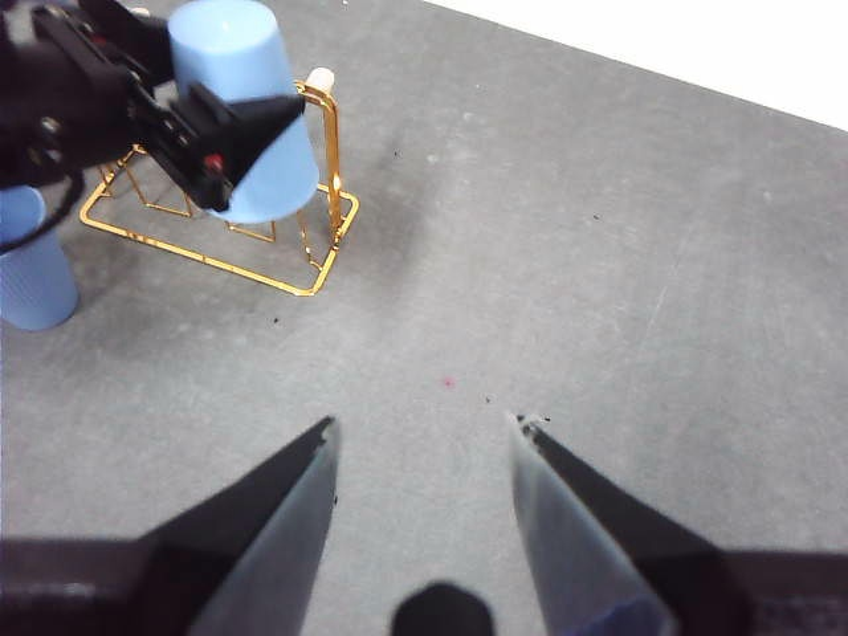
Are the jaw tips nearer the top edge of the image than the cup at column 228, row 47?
No
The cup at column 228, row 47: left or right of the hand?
Left
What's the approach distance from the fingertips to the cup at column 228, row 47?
~224 millimetres
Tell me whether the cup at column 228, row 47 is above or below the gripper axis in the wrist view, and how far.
90 millimetres up
